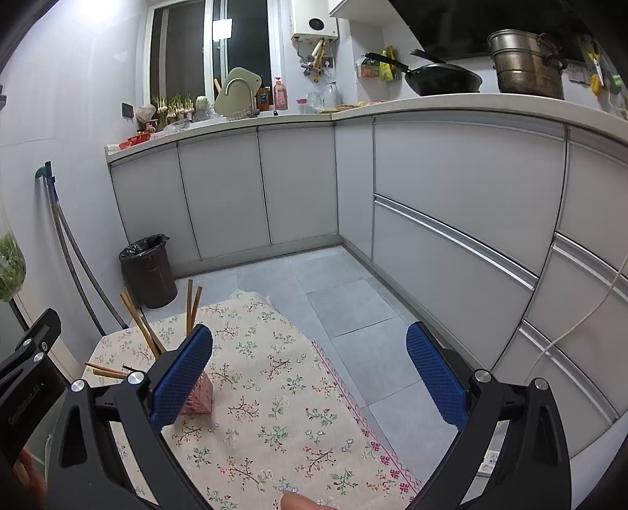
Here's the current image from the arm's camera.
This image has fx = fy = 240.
### how far past the spot at pixel (430, 193) is the spot at pixel (360, 337), depth-wise
a) 264mm
b) 170mm
b) 170mm

### how far past the spot at pixel (353, 310) is the spot at pixel (238, 57), depth-wise
a) 368mm
b) 736mm
a) 368mm

### Less than 2000mm from the camera: is that where the spot at pixel (285, 263) is?
a) Yes
b) No
a) Yes

### Let me know the depth of the spot at pixel (380, 258).
a) 1032mm
b) 1762mm
a) 1032mm

### How far does the camera sit from the spot at pixel (153, 239)?
a) 728mm
b) 1048mm
c) 2170mm
d) 1508mm
b) 1048mm

